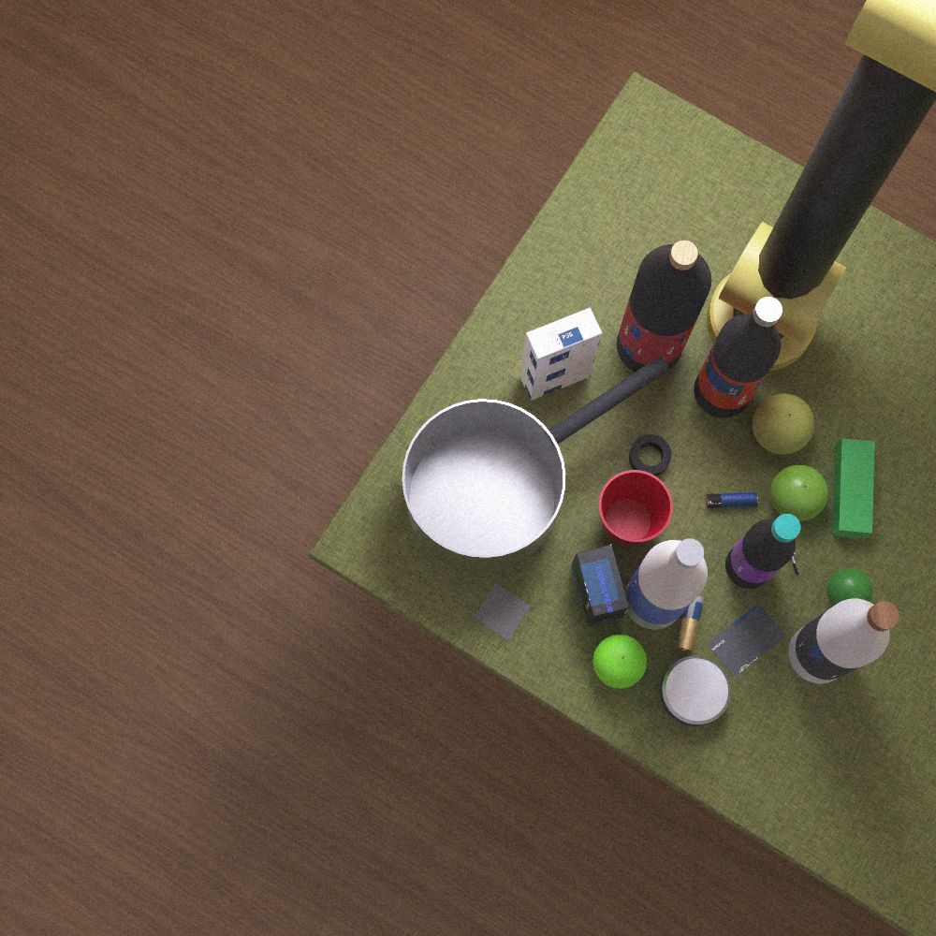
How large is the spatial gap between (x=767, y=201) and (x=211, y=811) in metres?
1.305

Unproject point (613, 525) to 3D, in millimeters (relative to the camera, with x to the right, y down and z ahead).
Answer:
(188, 74, 1940)

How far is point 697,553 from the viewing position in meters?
1.629

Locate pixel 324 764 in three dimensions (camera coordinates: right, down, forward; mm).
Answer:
(-237, 488, 2481)

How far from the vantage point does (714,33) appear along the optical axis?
2836 millimetres

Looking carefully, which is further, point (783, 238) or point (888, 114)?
point (783, 238)

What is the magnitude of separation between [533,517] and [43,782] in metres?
1.044

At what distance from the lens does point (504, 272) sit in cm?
203.2

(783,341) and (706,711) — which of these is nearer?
(706,711)

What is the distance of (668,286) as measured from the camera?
1.746m

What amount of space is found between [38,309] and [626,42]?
46.85 inches

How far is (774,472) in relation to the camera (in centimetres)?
196.5

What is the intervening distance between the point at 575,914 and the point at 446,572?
795mm

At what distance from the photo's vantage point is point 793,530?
67.26 inches

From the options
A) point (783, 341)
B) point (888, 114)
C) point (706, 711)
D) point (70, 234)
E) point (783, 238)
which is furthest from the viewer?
point (70, 234)

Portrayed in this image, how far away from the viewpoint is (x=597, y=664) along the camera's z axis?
1853 millimetres

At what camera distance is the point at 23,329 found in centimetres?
266.8
